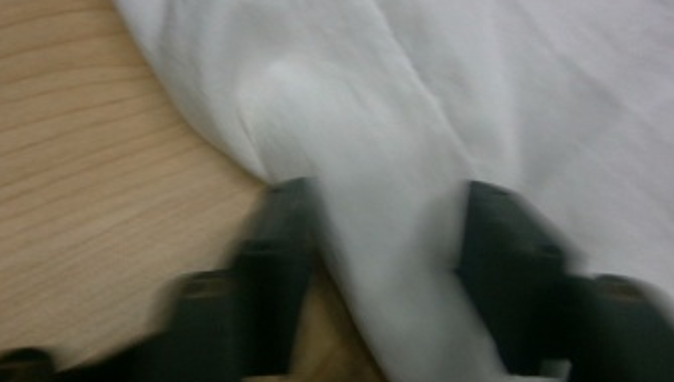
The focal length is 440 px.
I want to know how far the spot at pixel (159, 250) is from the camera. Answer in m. Close to 0.123 m.
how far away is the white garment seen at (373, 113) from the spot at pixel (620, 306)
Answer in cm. About 8.0 cm apart.
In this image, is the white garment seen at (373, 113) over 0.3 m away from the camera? nope
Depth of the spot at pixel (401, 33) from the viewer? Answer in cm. Its depth is about 14.2 cm.
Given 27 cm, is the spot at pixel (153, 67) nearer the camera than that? yep
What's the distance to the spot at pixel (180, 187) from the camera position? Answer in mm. 130 mm from the camera.
